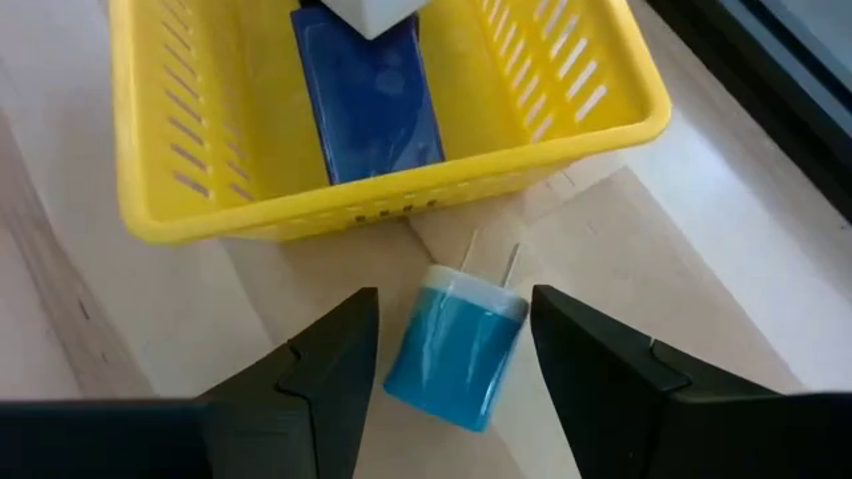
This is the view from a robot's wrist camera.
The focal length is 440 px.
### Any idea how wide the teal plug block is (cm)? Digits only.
2.5

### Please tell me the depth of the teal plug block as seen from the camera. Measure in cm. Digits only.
10.1

